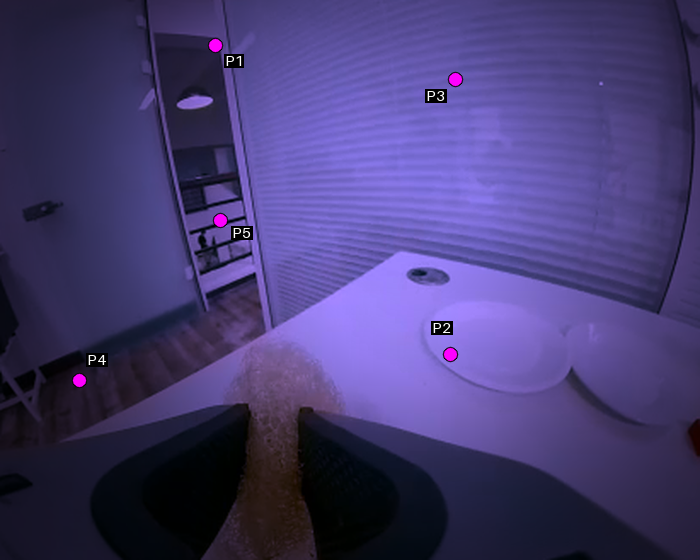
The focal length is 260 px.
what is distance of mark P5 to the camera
The camera is separated from mark P5 by 2007 millimetres.
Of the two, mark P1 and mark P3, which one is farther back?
Of the pair mark P1 and mark P3, the one farther out is mark P1.
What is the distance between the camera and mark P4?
The depth at mark P4 is 904 millimetres.
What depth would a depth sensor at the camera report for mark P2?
The range from the camera to mark P2 is 253 millimetres.
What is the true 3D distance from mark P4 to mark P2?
Mark P4 and mark P2 are 1835 millimetres apart.
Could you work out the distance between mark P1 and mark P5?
Measured in 3D, the distance from mark P1 to mark P5 is 1588 millimetres.
